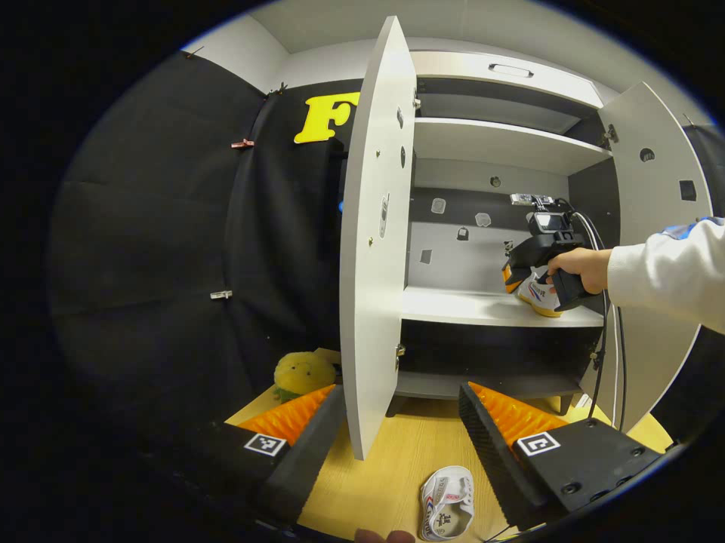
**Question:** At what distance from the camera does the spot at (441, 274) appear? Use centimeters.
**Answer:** approx. 68.6 cm

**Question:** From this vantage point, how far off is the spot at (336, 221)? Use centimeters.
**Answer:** approx. 90.4 cm

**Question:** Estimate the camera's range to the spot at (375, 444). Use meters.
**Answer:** approx. 0.395 m

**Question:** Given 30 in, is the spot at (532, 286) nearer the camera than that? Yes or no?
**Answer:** yes

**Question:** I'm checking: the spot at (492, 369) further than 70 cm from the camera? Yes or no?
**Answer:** no

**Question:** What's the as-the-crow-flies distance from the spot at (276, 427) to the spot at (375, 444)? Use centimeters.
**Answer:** approx. 45.3 cm

